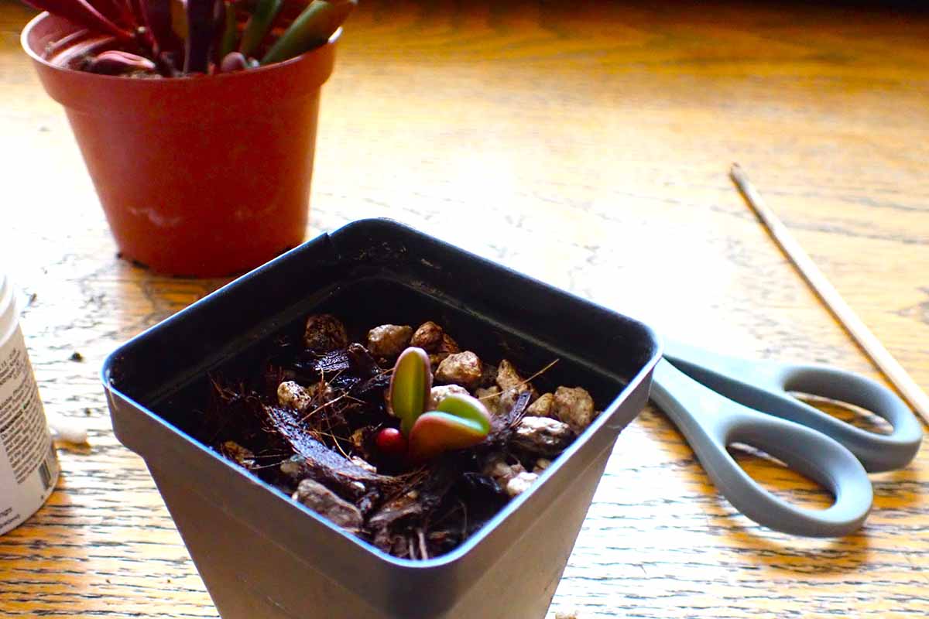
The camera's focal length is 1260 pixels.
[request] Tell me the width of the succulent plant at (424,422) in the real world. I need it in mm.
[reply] The estimated width of the succulent plant at (424,422) is 16 mm.
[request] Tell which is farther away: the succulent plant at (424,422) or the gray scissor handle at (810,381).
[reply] Measured from the camera, the farther of the succulent plant at (424,422) and the gray scissor handle at (810,381) is the gray scissor handle.
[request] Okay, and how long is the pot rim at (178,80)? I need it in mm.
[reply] The object referred to as the pot rim at (178,80) is roughly 82 mm long.
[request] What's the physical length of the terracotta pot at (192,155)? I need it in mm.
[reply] The longest visible dimension of the terracotta pot at (192,155) is 87 mm.
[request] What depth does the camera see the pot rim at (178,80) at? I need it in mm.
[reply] From the lens, the pot rim at (178,80) is about 317 mm away.
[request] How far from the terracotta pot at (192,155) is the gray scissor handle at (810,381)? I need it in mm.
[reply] The direct distance between the gray scissor handle at (810,381) and the terracotta pot at (192,155) works out to 171 mm.
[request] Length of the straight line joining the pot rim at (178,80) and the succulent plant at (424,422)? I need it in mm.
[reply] The pot rim at (178,80) and the succulent plant at (424,422) sit about 137 mm from each other.
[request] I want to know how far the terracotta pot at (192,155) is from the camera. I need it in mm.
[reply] Looking through the camera, the terracotta pot at (192,155) is about 332 mm away.
